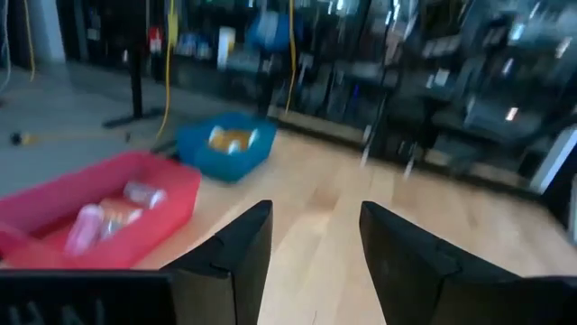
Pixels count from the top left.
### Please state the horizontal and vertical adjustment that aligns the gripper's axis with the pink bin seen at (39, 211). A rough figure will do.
Left by 28 cm / down by 10 cm.

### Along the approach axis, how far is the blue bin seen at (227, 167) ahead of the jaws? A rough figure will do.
Approx. 37 cm.

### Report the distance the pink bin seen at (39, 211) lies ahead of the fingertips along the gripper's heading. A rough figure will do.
Approx. 18 cm.

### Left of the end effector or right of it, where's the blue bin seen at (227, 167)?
Left.

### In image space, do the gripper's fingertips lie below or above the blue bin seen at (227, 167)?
Below.

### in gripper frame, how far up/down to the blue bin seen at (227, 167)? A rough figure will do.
Down by 12 cm.

